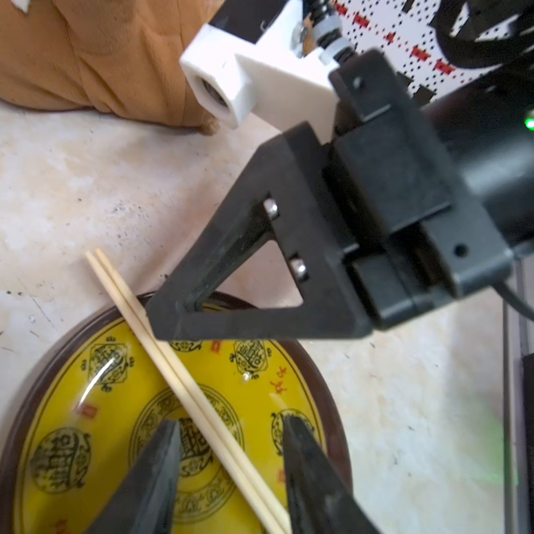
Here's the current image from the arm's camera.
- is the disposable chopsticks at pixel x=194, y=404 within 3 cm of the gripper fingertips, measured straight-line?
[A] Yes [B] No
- [B] No
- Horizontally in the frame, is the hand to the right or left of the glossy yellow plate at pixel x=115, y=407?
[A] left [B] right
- [B] right
